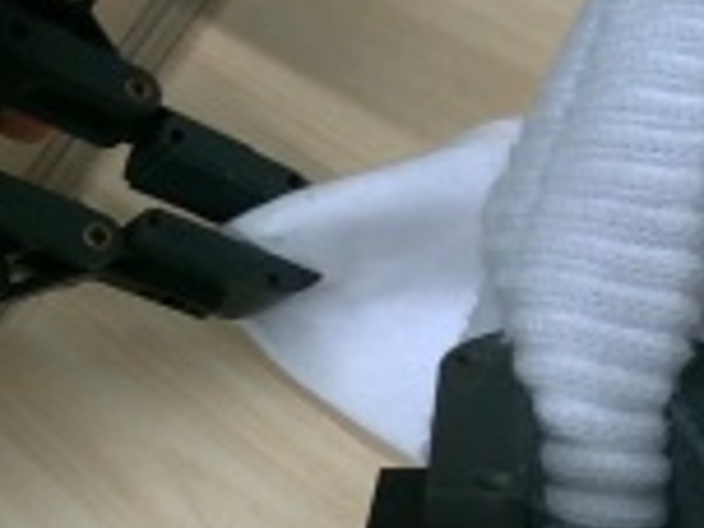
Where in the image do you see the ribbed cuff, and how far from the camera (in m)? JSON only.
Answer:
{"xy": [678, 196], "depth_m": 0.084}

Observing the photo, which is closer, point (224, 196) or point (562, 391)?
point (562, 391)

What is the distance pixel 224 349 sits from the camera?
0.798 ft

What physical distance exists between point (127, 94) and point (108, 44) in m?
0.018

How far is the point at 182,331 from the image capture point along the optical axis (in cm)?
24.9

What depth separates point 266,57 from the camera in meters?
0.270

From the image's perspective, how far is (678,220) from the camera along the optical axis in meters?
0.084

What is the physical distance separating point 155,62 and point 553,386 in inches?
8.50

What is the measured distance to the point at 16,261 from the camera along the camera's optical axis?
0.192 metres

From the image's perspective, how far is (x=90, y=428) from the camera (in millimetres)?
250

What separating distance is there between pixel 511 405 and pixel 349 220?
127 mm

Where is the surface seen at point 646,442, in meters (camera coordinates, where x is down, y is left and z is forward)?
(0.015, -0.025, 0.083)

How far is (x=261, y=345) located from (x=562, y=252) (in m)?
0.154

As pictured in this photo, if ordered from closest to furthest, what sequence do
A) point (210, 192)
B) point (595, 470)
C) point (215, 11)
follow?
point (595, 470) < point (210, 192) < point (215, 11)

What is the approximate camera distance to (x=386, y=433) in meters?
0.217

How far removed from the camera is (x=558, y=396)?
87 mm

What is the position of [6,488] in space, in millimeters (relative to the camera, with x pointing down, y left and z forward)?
(55, 82, 252)

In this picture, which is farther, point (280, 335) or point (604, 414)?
point (280, 335)
